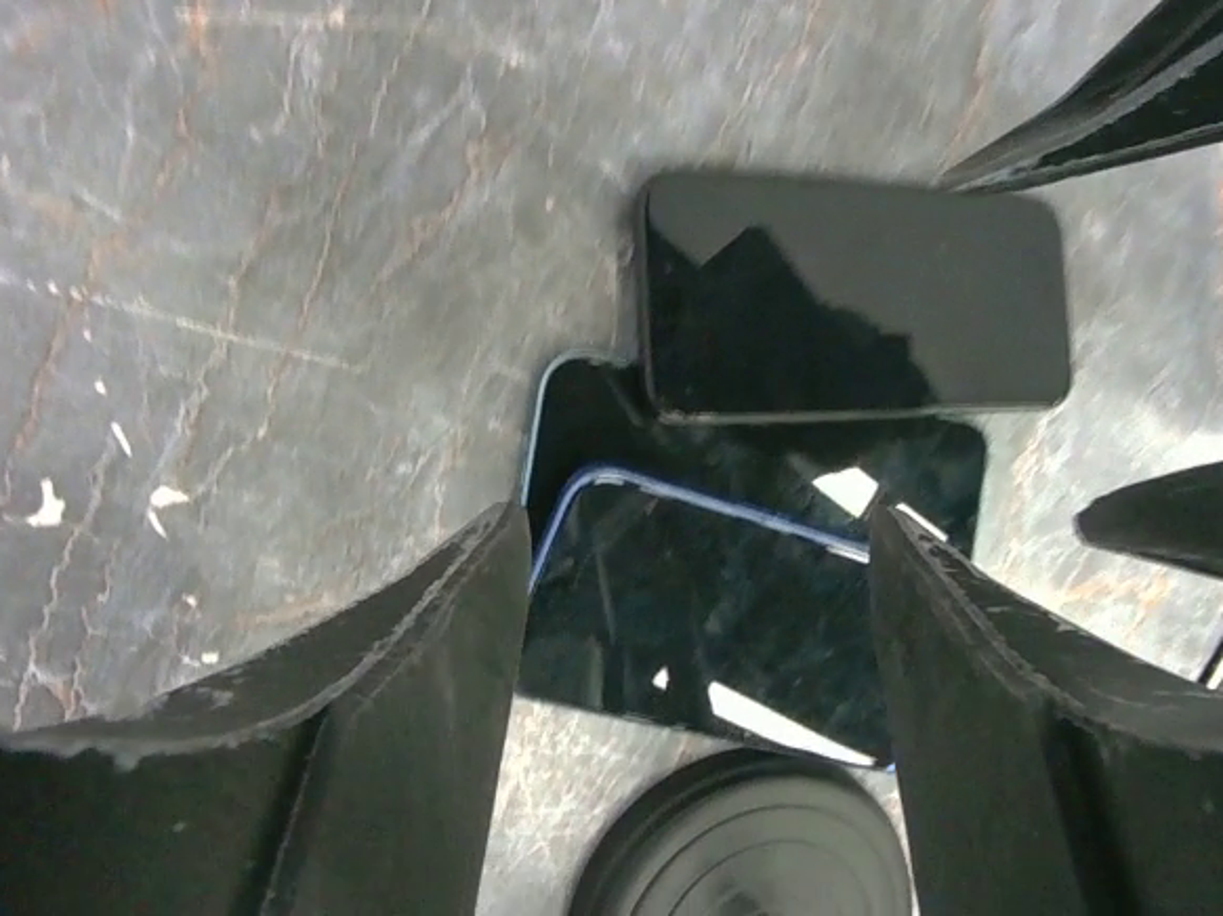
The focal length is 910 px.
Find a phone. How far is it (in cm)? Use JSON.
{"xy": [847, 297], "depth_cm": 27.9}
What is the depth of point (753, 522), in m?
0.273
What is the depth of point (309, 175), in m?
0.229
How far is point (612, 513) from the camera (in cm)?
25.8
